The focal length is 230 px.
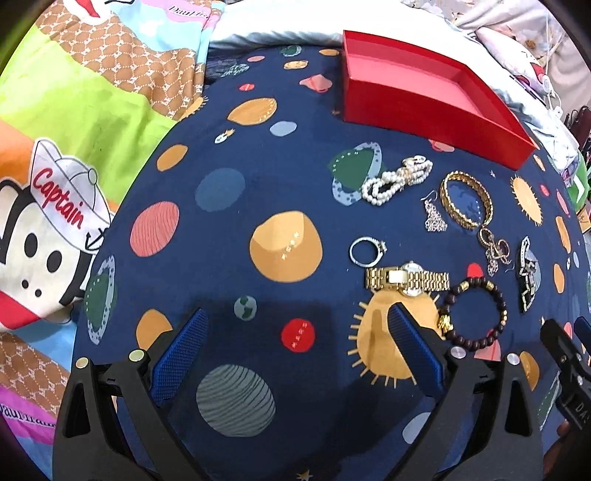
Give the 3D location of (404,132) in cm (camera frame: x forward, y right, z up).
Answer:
(18.9, 10.8, 10.7)

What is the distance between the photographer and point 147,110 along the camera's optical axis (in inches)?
8.86

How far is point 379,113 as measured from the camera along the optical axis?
17.6 cm

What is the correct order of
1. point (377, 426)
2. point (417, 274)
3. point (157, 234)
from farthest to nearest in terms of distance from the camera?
point (157, 234), point (417, 274), point (377, 426)

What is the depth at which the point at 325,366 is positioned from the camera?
0.372 ft

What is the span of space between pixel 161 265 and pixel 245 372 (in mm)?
92

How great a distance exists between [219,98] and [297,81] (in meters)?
0.101

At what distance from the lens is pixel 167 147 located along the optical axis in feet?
0.635

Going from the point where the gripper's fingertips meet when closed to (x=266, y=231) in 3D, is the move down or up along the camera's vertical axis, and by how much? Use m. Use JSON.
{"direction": "up", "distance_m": 0.041}

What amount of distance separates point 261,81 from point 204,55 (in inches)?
6.91

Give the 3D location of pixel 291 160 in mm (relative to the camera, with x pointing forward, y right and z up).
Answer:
(174, -3, 64)

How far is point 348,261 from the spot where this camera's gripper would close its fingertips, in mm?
41

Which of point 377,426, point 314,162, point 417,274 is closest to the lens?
point 377,426

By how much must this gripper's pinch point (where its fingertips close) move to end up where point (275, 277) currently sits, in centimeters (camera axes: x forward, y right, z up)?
(0.5, -1.2, 1.3)

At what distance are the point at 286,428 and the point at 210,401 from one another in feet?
0.152

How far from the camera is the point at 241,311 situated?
0.415ft

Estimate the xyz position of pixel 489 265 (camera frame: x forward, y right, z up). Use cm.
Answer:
(13.2, 15.5, -2.0)

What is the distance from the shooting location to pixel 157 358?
0.213ft

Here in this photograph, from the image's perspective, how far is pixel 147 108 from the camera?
22.6 centimetres

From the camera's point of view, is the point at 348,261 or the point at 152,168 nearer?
the point at 348,261

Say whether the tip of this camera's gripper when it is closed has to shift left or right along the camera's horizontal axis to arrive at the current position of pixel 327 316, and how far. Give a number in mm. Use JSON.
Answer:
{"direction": "right", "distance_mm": 18}

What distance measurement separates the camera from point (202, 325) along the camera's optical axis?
0.106m

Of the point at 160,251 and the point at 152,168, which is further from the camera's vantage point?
the point at 152,168

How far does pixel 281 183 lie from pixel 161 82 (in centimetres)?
29.6

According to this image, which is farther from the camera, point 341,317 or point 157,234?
point 157,234

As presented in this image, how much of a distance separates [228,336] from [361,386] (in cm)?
8.2

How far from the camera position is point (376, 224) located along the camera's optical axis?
0.491ft
